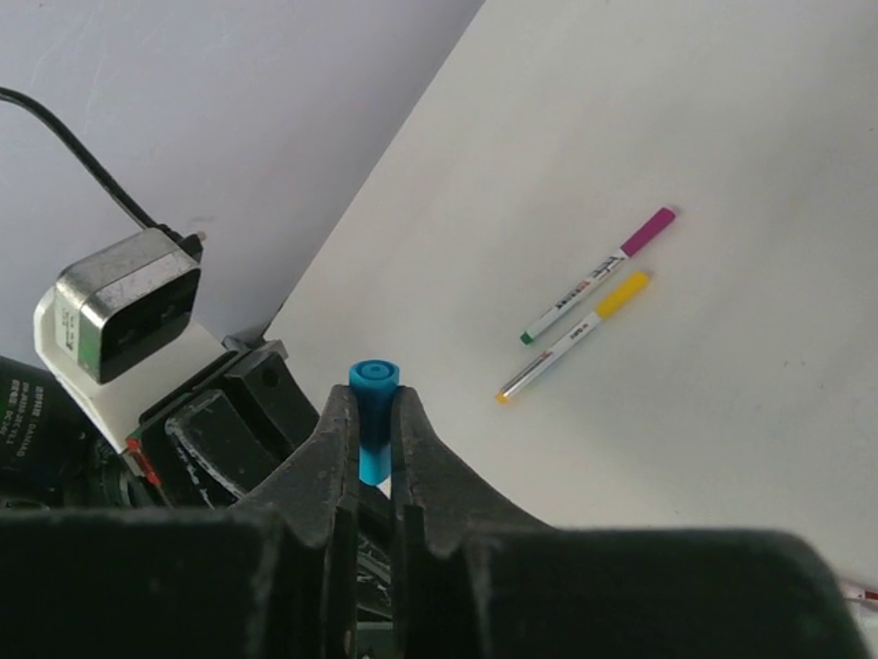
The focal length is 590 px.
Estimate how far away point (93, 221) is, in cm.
64.9
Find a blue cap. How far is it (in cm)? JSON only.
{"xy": [373, 376], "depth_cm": 13.6}
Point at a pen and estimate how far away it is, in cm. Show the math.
Position in the image: (635, 282)
Opposite edges: (498, 401), (646, 274)
Size in pixels = sqrt((646 - 498)^2 + (401 - 274)^2) = 195 px
True size ≈ 14.2 cm
Depth = focal length * true size / size in pixels = 590 * 14.2 / 195 = 43.0 cm
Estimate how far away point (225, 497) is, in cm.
20.9
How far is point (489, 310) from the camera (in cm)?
50.7
